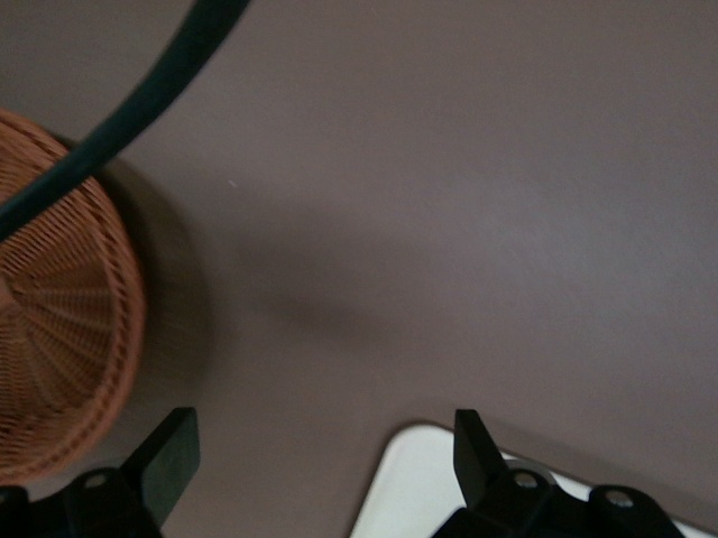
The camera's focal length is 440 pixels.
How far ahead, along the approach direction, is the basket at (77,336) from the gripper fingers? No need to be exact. Estimated 0.19m.
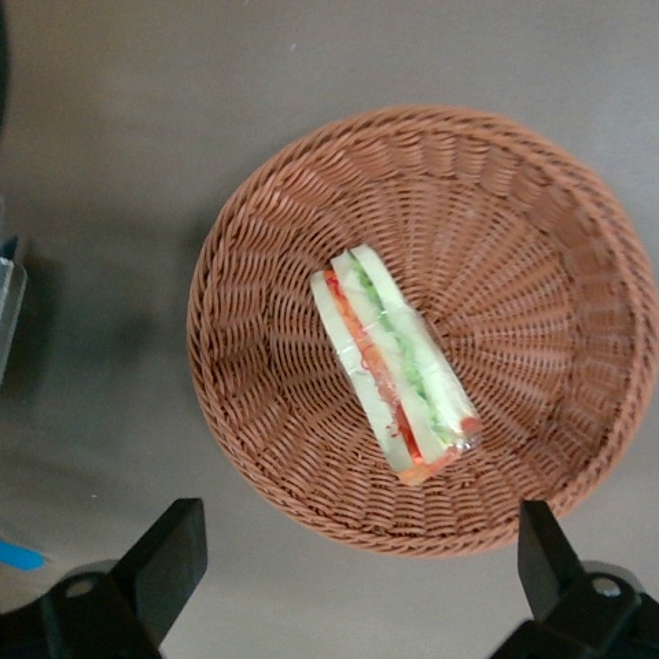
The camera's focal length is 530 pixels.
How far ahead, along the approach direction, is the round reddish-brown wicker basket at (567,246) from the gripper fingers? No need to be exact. Estimated 0.19m.
